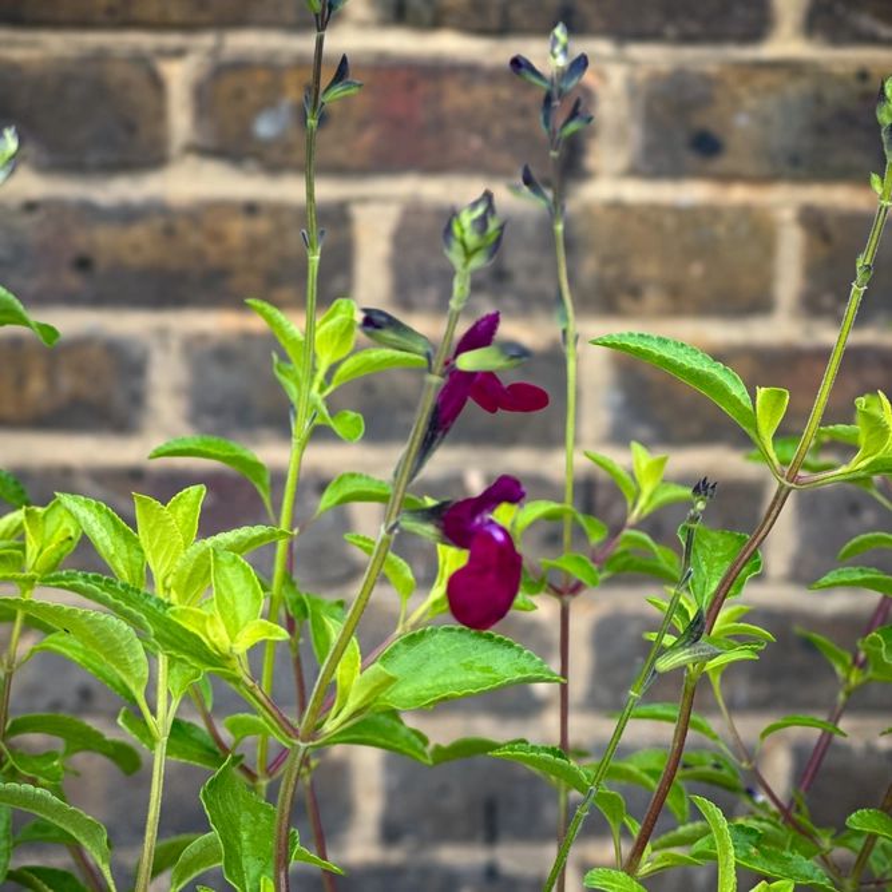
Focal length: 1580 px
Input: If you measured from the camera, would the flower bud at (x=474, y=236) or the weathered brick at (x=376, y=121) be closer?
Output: The flower bud
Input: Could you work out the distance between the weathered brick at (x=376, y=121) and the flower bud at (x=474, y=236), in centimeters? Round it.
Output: 45cm
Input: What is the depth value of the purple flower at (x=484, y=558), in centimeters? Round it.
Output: 35cm
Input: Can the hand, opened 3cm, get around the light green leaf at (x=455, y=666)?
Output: Yes
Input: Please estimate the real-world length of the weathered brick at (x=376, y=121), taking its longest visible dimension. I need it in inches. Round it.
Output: 7in
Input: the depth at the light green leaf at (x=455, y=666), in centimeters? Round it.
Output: 37cm
